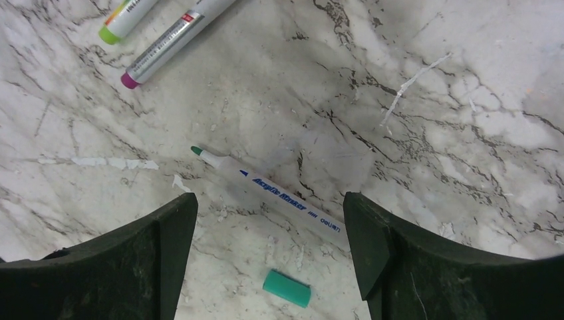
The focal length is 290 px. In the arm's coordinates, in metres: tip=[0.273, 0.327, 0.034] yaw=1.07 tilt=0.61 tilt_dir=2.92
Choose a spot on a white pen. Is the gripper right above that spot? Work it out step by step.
White pen: at (292, 207)
Where the gripper would land: (275, 189)
Gap right in the picture ≈ 0.010 m
Gap up in the picture ≈ -0.009 m
Picture right, in the arm's axes = (cos(yaw), sin(yaw)) = (cos(1.07), sin(1.07)) = (0.480, 0.877)
Picture up, in the arm's axes = (-sin(yaw), cos(yaw)) = (-0.877, 0.480)
Move = gap right × picture right + gap up × picture up = 0.010 × (0.480, 0.877) + (-0.009) × (-0.877, 0.480) = (0.013, 0.004) m
New position = tip + move = (0.273, 0.327) + (0.013, 0.004) = (0.286, 0.331) m
Length of the move = √(0.013² + 0.004²) = 0.014 m
Lined up (within 0.02 m)? 0.014 < 0.02, so yes
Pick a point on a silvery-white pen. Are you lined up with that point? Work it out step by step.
Silvery-white pen: at (194, 20)
Where the gripper would land: (275, 189)
Gap right in the picture ≈ -0.039 m
Gap up in the picture ≈ 0.087 m
Picture right, in the arm's axes = (cos(yaw), sin(yaw)) = (cos(1.07), sin(1.07)) = (0.480, 0.877)
Picture up, in the arm's axes = (-sin(yaw), cos(yaw)) = (-0.877, 0.480)
Move = gap right × picture right + gap up × picture up = -0.039 × (0.480, 0.877) + 0.087 × (-0.877, 0.480) = (-0.095, 0.008) m
New position = tip + move = (0.273, 0.327) + (-0.095, 0.008) = (0.178, 0.335) m
Length of the move = √((-0.095)² + 0.008²) = 0.095 m
Lined up (within 0.02 m)? 0.095 ≥ 0.02, so no
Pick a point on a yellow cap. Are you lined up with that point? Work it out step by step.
Yellow cap: at (108, 37)
Where the gripper would land: (275, 189)
Gap right in the picture ≈ -0.087 m
Gap up in the picture ≈ 0.080 m
Picture right, in the arm's axes = (cos(yaw), sin(yaw)) = (cos(1.07), sin(1.07)) = (0.480, 0.877)
Picture up, in the arm's axes = (-sin(yaw), cos(yaw)) = (-0.877, 0.480)
Move = gap right × picture right + gap up × picture up = -0.087 × (0.480, 0.877) + 0.080 × (-0.877, 0.480) = (-0.112, -0.038) m
New position = tip + move = (0.273, 0.327) + (-0.112, -0.038) = (0.161, 0.289) m
Length of the move = √((-0.112)² + (-0.038)²) = 0.118 m
Lined up (within 0.02 m)? 0.118 ≥ 0.02, so no
